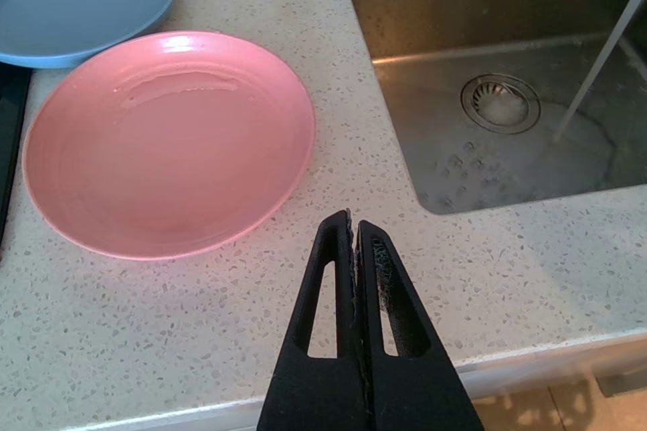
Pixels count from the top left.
the pink plate depth from viewpoint:
13.3 inches
the pink plate width (real):
8.0 inches
